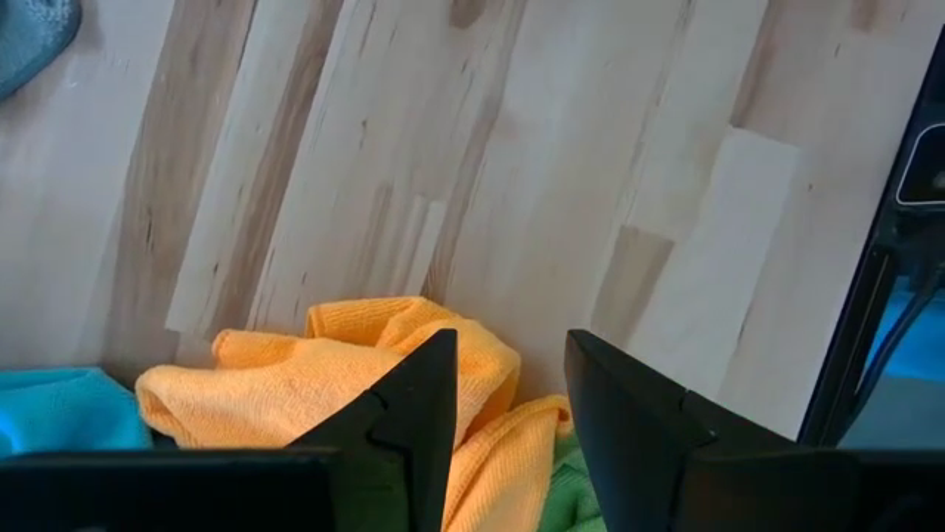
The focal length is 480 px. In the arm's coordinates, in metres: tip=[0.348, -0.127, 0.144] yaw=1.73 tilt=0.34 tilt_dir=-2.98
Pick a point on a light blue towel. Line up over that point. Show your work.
Light blue towel: at (67, 407)
Spot straight below the gripper: (495, 302)
Offset right in the picture: about -0.219 m
Offset up in the picture: about -0.052 m
Picture right, in the arm's axes = (cos(yaw), sin(yaw)) = (cos(1.73), sin(1.73)) = (-0.159, 0.987)
Picture up, in the arm's axes = (-sin(yaw), cos(yaw)) = (-0.987, -0.159)
Move = offset right * picture right + offset up * picture up = -0.219 * (-0.159, 0.987) + (-0.052) * (-0.987, -0.159) = (0.086, -0.208) m
Goal = tip + move = (0.348, -0.127) + (0.086, -0.208) = (0.434, -0.335) m
Length of the move = sqrt(0.086^2 + (-0.208)^2) = 0.225 m
Lined up already (within 0.02 m)? 0.225 >= 0.02, so no
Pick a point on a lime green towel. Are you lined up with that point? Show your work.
Lime green towel: at (572, 509)
Spot straight below the gripper: (495, 302)
Offset right in the picture: about 0.040 m
Offset up in the picture: about -0.109 m
Picture right, in the arm's axes = (cos(yaw), sin(yaw)) = (cos(1.73), sin(1.73)) = (-0.159, 0.987)
Picture up, in the arm's axes = (-sin(yaw), cos(yaw)) = (-0.987, -0.159)
Move = offset right * picture right + offset up * picture up = 0.040 * (-0.159, 0.987) + (-0.109) * (-0.987, -0.159) = (0.101, 0.057) m
Goal = tip + move = (0.348, -0.127) + (0.101, 0.057) = (0.449, -0.070) m
Length of the move = sqrt(0.101^2 + 0.057^2) = 0.116 m
Lined up (within 0.02 m)? 0.116 >= 0.02, so no
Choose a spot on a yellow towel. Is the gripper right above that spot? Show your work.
Yellow towel: at (287, 379)
Spot straight below the gripper: (495, 302)
Offset right in the picture: about -0.095 m
Offset up in the picture: about -0.029 m
Picture right, in the arm's axes = (cos(yaw), sin(yaw)) = (cos(1.73), sin(1.73)) = (-0.159, 0.987)
Picture up, in the arm's axes = (-sin(yaw), cos(yaw)) = (-0.987, -0.159)
Move = offset right * picture right + offset up * picture up = -0.095 * (-0.159, 0.987) + (-0.029) * (-0.987, -0.159) = (0.044, -0.089) m
Goal = tip + move = (0.348, -0.127) + (0.044, -0.089) = (0.392, -0.216) m
Length of the move = sqrt(0.044^2 + (-0.089)^2) = 0.099 m
Lined up (within 0.02 m)? 0.099 >= 0.02, so no
